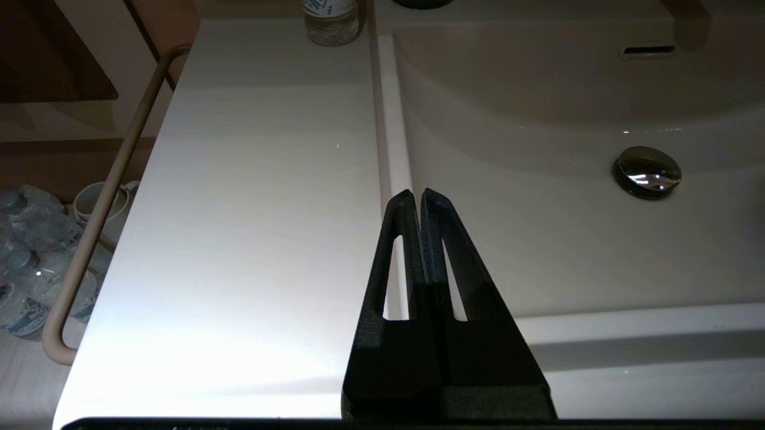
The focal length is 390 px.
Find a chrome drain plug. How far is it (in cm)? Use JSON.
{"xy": [646, 171], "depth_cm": 44.4}
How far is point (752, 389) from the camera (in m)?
0.25
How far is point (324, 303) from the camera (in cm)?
27.9
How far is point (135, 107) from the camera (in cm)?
61.8
